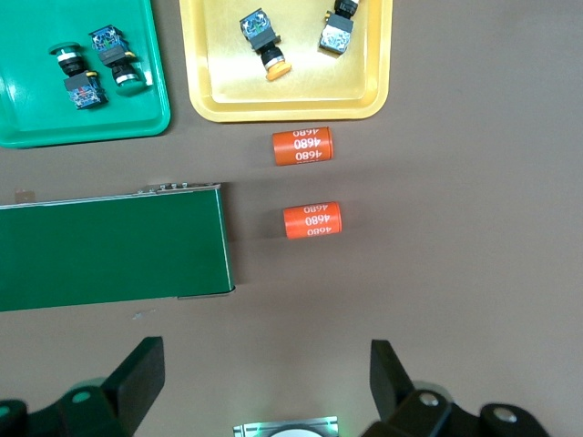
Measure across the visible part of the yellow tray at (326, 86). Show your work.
Real size ≈ 26.6 cm
Opposite edges: (186, 60), (389, 60)
Apparent size = 389 − 186 = 203 px
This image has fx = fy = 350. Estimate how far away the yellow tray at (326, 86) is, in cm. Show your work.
Distance = focal length × real size / apparent size = 350 × 26.6 / 203 = 45.9 cm
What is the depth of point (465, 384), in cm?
65.3
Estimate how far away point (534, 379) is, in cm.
65.4
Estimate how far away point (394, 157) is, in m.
0.53
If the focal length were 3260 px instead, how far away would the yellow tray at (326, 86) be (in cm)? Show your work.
Distance = focal length × real size / apparent size = 3260 × 26.6 / 203 = 427.2 cm
